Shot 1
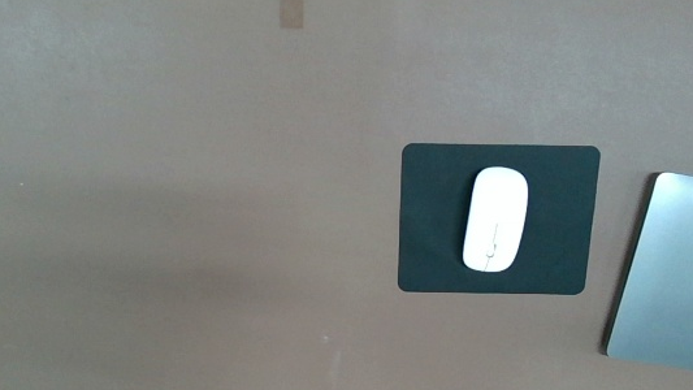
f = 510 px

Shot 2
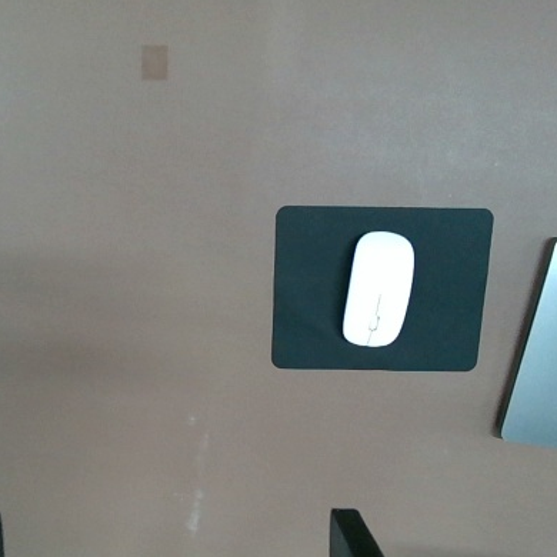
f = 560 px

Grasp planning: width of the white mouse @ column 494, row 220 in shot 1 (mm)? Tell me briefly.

In reality, the white mouse @ column 494, row 220 in shot 1 is 60 millimetres wide.

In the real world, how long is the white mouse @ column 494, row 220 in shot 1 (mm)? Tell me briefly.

Lengthwise, the white mouse @ column 494, row 220 in shot 1 comes in at around 113 millimetres.

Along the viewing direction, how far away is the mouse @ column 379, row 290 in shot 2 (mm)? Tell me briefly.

Looking through the camera, the mouse @ column 379, row 290 in shot 2 is about 536 millimetres away.

